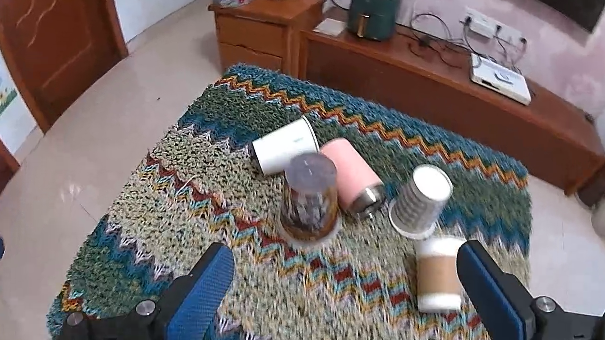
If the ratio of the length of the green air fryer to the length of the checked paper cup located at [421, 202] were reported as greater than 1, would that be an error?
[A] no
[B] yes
A
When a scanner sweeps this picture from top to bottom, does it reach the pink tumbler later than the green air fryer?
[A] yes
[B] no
A
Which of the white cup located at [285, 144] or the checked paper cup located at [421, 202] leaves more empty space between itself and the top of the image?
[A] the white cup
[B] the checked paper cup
B
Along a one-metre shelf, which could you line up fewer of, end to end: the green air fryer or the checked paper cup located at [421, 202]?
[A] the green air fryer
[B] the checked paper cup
A
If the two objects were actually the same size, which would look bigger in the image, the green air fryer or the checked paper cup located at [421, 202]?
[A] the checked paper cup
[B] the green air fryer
A
